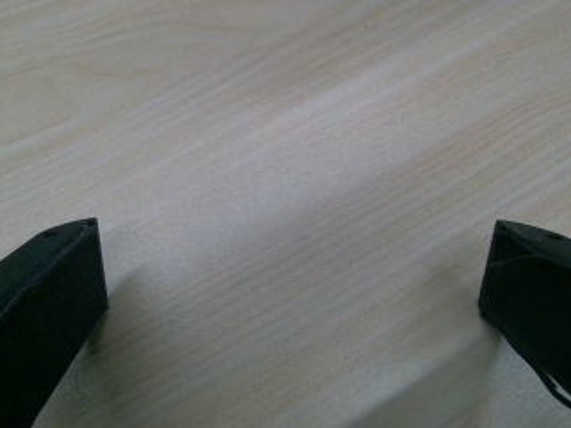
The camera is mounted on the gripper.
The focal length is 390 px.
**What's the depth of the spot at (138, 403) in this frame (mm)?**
It's roughly 87 mm from the lens.

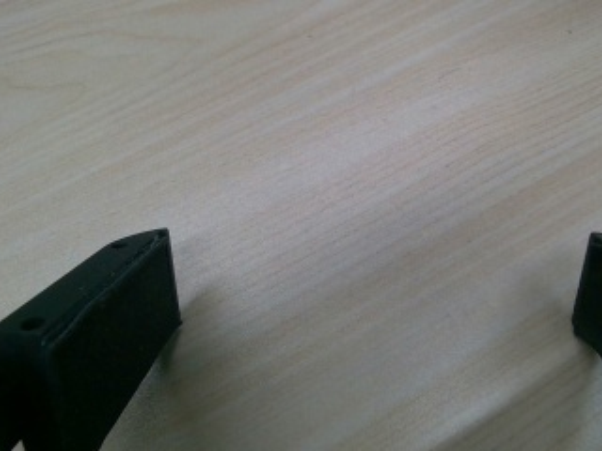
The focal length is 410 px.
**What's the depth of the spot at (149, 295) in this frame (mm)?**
It's roughly 79 mm from the lens.

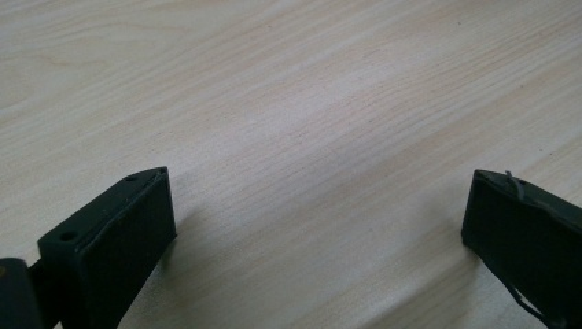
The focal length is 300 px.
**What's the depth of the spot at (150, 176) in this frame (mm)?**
It's roughly 79 mm from the lens.

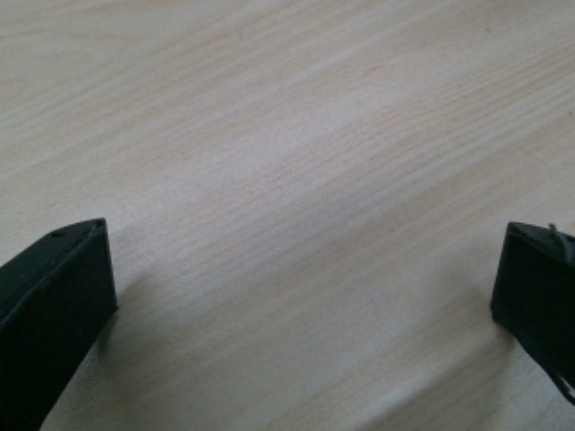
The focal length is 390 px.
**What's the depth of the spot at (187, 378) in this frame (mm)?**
It's roughly 91 mm from the lens.

